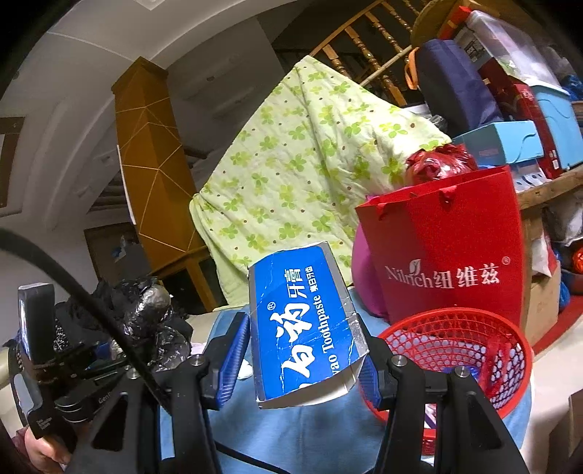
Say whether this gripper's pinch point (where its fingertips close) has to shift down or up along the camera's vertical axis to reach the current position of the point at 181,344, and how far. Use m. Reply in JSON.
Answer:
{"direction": "down", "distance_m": 0.055}

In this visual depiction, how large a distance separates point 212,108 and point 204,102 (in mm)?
236

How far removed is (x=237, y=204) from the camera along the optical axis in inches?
52.50

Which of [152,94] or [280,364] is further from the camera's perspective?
[152,94]

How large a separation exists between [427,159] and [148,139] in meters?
1.619

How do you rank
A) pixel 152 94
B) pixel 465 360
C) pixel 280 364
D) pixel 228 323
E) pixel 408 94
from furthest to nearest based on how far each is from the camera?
pixel 152 94, pixel 408 94, pixel 228 323, pixel 465 360, pixel 280 364

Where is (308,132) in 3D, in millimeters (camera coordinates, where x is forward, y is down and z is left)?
(1166, -723, -74)

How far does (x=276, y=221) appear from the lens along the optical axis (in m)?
1.286

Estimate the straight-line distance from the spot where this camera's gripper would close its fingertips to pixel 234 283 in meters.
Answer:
1.339

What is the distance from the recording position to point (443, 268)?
0.317m

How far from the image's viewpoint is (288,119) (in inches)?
46.59

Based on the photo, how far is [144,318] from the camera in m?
0.195

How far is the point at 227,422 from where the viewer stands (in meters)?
0.396

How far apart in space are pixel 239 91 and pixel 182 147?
2.005 m

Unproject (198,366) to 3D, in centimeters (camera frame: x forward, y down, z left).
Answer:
(7.3, 4.3, 3.8)

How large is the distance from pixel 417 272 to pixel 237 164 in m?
1.270

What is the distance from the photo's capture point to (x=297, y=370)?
0.085 m

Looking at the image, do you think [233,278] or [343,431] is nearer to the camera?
[343,431]

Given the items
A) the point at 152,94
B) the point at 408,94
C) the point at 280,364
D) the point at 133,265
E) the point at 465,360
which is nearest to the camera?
the point at 280,364

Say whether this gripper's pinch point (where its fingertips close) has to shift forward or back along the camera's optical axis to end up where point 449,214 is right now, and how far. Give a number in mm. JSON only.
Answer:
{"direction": "forward", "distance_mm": 146}

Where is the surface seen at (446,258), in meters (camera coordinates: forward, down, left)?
(0.306, 0.005, -0.249)

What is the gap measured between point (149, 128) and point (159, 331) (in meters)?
1.611

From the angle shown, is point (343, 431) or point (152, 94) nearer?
point (343, 431)

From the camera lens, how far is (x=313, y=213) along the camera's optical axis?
123.1 cm

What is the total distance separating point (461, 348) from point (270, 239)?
1.121 meters

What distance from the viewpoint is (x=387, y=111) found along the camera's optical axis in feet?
2.323

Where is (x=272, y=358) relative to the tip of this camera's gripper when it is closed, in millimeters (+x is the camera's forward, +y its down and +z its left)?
(-37, 10, 11)
